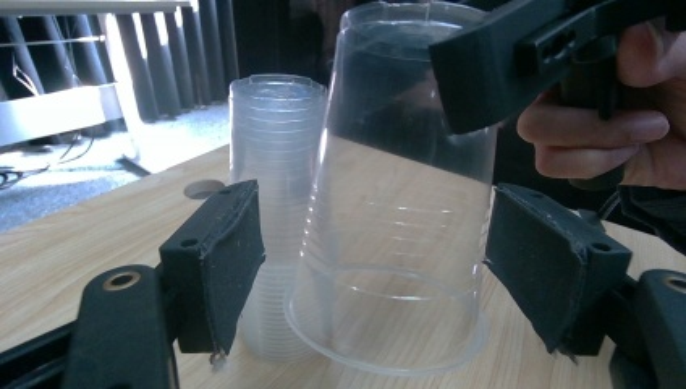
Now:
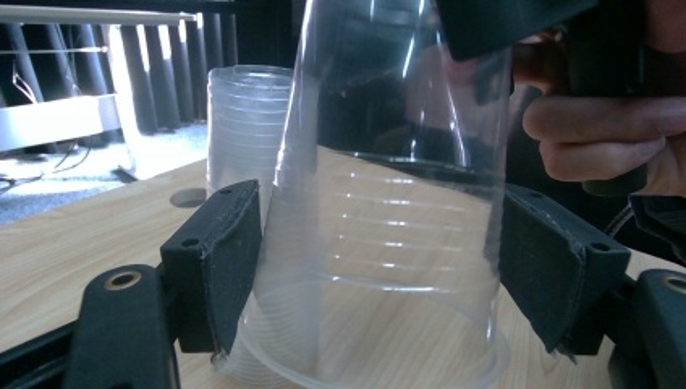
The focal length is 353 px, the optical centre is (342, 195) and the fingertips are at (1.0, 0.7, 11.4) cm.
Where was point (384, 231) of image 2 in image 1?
[389, 221]
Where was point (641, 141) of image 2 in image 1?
[616, 148]
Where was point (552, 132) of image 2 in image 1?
[542, 137]
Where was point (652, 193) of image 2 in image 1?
[634, 184]
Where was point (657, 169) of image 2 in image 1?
[634, 166]
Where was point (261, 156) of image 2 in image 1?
[279, 160]
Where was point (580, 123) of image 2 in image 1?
[564, 132]
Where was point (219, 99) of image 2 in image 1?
[240, 111]
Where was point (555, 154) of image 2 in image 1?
[545, 156]
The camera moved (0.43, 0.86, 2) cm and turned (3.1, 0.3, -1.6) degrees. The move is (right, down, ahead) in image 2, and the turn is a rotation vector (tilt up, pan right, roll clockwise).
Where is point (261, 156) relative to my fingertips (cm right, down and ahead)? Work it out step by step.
Same point in image 1: (279, 160)
Lens distortion: small
With the camera's turn undone = (279, 160) rotated by (-3.1, -0.3, 1.6) degrees = (278, 177)
Shift in y = 177 - 156 = 21 px
Pixels from centre = 177 - 195 = -18 px
Depth = (focal length * move down - pixels from centre * move ahead) / shift = (353 * 0.86 - (-18) * 2) / 21 = (303.58 - (-36)) / 21 = 339.58 / 21 = 16.2 cm
Right of the camera = (x - centre x) * depth / focal length = (261 - 342) * 16.2 / 353 = -3.7 cm
Down from the camera = (y - centre y) * depth / focal length = (156 - 195) * 16.2 / 353 = -1.8 cm
Offset = (right, down, depth) - fingertips = (-3.7, -1.8, 16.2) - (1.0, 0.7, 11.4) = (-4.7, -2.5, 4.8) cm
Would the fingertips close on that exact spot? no
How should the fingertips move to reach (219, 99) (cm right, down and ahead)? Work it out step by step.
Same point in image 1: (240, 111)
Lens distortion: small
With the camera's turn undone = (240, 111) rotated by (-3.1, -0.3, 1.6) degrees = (241, 128)
Shift in y = 128 - 99 = 29 px
Pixels from centre = 128 - 195 = -67 px
Depth = (focal length * move down - pixels from centre * move ahead) / shift = (353 * 0.86 - (-67) * 2) / 29 = (303.58 - (-134)) / 29 = 437.58 / 29 = 15.1 cm
Right of the camera = (x - centre x) * depth / focal length = (219 - 342) * 15.1 / 353 = -5.3 cm
Down from the camera = (y - centre y) * depth / focal length = (99 - 195) * 15.1 / 353 = -4.1 cm
Offset = (right, down, depth) - fingertips = (-5.3, -4.1, 15.1) - (1.0, 0.7, 11.4) = (-6.3, -4.8, 3.7) cm
Would the fingertips close on that exact spot? no
